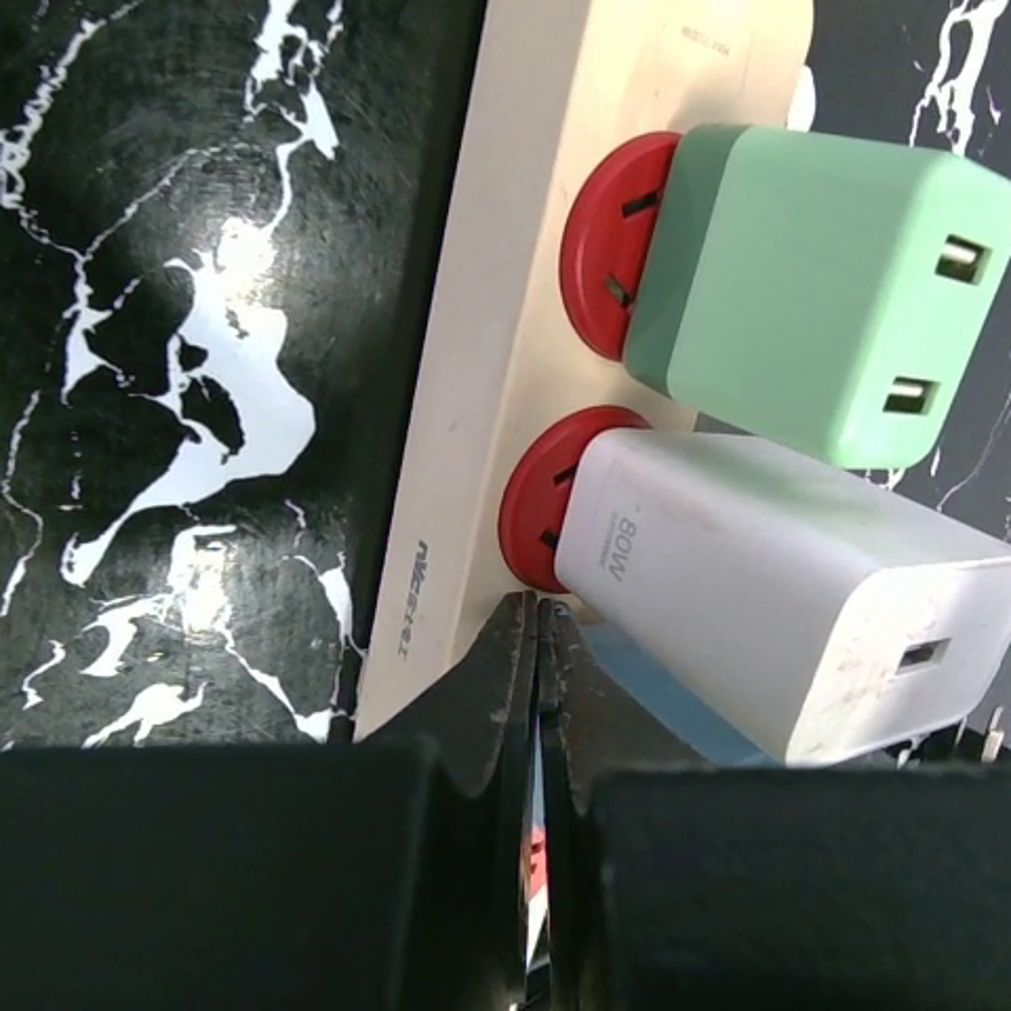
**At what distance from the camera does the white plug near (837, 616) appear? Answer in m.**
Approximately 0.104 m.

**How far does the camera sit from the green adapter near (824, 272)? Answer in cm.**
The green adapter near (824, 272) sits about 10.4 cm away.

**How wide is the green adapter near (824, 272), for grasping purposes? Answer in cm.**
roughly 4.9 cm

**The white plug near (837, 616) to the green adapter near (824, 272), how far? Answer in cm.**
The distance is about 4.4 cm.

